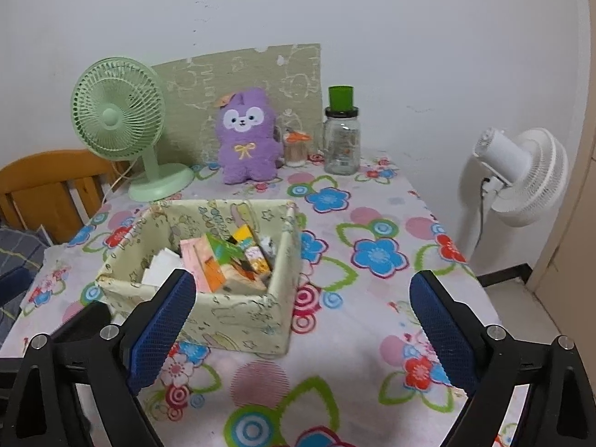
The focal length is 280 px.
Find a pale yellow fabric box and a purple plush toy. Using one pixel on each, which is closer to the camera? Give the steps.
Pale yellow fabric box: at (235, 320), depth ~ 21.9 cm
Purple plush toy: at (249, 137), depth ~ 57.9 cm
Compare the depths: 21.9 < 57.9
Closer to the camera: pale yellow fabric box
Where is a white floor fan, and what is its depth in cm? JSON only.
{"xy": [519, 174], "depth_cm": 56.4}
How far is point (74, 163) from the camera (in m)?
0.650
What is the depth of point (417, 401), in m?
0.193
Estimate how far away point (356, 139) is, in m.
0.575
